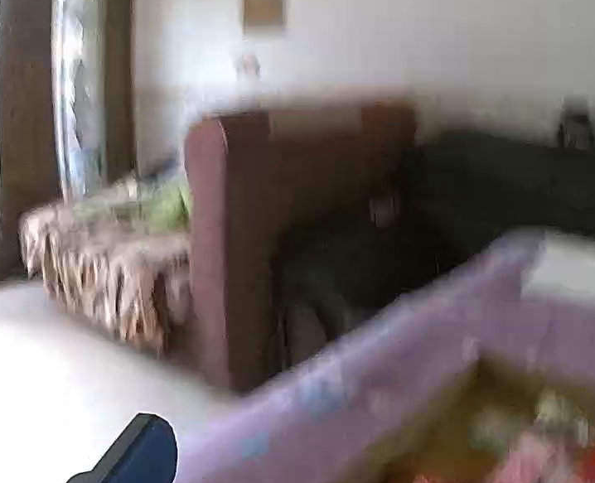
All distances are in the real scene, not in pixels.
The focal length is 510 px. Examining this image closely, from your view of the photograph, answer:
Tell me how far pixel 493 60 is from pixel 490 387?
1700 millimetres

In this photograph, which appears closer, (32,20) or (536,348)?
(536,348)

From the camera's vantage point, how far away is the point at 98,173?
312.7cm

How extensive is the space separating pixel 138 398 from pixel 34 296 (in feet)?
3.85

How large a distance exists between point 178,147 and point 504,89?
2.01 metres

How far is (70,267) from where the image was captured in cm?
207.5

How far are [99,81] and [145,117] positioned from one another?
16.47 inches

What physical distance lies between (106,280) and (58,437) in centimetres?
65.3

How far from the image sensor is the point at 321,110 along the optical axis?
5.311 ft

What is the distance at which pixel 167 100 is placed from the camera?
3.08 metres

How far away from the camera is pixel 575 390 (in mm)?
358

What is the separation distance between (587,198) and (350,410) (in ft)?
4.51

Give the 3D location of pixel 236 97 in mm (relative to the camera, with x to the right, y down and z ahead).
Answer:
(-347, -779, 2703)

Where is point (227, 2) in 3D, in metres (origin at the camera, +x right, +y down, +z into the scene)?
(-0.424, -1.300, 2.575)

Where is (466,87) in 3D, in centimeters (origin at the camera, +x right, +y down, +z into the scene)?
(64.9, -61.8, 187.8)

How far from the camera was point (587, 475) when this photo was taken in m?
0.29

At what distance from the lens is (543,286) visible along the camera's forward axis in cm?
62.1

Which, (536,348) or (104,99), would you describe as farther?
(104,99)

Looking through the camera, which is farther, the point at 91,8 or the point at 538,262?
the point at 91,8

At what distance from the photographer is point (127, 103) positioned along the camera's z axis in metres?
3.19

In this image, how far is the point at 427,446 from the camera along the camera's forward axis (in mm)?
348

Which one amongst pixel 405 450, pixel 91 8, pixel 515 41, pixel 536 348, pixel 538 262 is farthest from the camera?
pixel 91 8

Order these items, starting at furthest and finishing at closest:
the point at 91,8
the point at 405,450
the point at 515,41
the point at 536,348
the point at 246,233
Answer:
1. the point at 91,8
2. the point at 515,41
3. the point at 246,233
4. the point at 536,348
5. the point at 405,450
